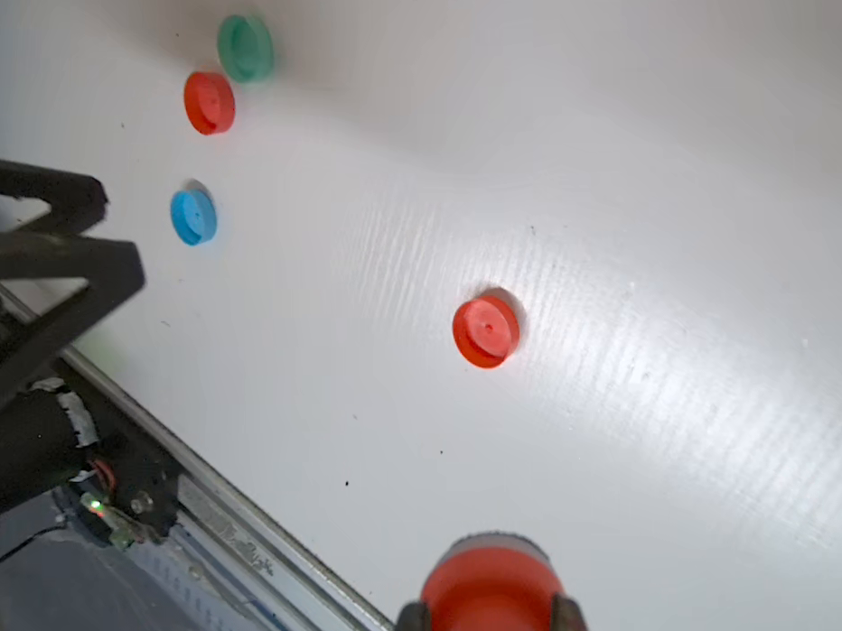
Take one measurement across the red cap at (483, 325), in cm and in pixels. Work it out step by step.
Physical span ≈ 2.5 cm
Endpoints: (471, 300), (502, 362)
Span in pixels = √((502 - 471)² + (362 - 300)²) = 69 px
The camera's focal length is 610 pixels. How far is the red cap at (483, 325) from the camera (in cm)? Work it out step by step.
Distance = focal length × physical span / span in pixels = 610 × 2.5 / 69 = 22.1 cm
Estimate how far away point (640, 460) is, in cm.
22.1
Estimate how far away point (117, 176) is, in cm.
31.9
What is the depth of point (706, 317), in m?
0.195
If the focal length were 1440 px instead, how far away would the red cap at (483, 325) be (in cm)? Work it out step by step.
Distance = focal length × physical span / span in pixels = 1440 × 2.5 / 69 = 52.2 cm
